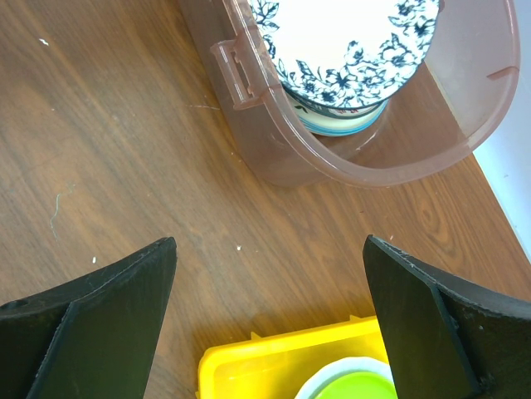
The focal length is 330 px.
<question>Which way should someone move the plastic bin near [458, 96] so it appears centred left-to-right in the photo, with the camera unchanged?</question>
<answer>Left</answer>
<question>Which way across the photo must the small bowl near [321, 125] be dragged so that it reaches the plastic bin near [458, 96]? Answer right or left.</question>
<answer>Right</answer>
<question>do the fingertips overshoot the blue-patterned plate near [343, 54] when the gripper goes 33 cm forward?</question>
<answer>Yes</answer>
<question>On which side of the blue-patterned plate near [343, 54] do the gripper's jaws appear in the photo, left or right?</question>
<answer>Left</answer>
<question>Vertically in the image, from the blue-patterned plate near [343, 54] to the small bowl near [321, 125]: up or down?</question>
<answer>Down</answer>
